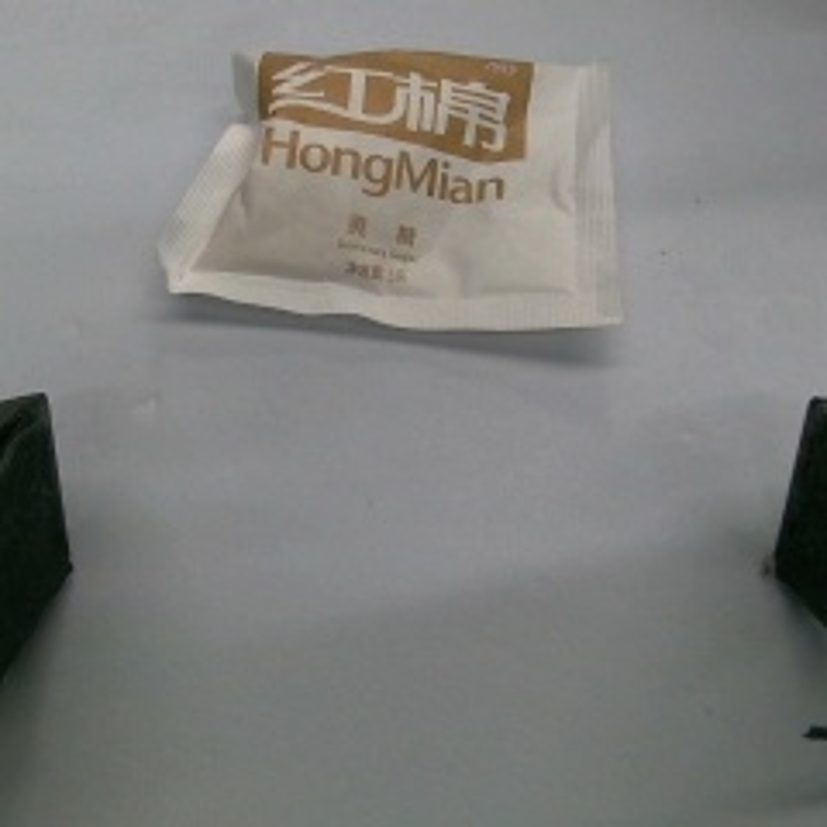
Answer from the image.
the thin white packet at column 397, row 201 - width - 4.2 cm.
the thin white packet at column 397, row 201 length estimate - 6.4 cm.
